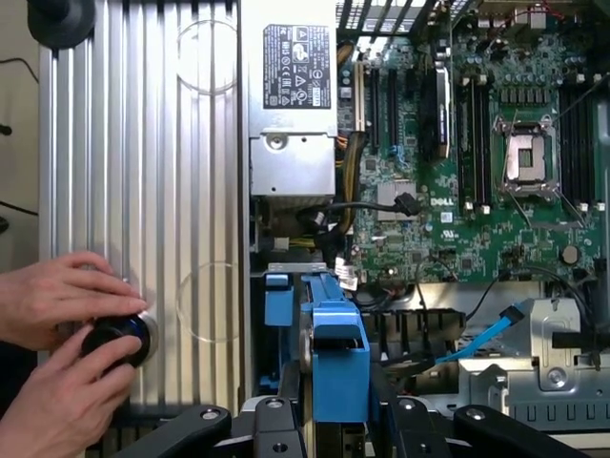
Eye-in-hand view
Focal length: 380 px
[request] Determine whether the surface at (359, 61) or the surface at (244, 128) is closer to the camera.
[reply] The surface at (244, 128).
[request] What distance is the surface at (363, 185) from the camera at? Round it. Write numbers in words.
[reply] Forty-three centimetres.
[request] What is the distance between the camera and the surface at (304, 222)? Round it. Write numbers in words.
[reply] Forty-one centimetres.
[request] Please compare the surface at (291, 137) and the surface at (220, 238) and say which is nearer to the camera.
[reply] The surface at (291, 137).
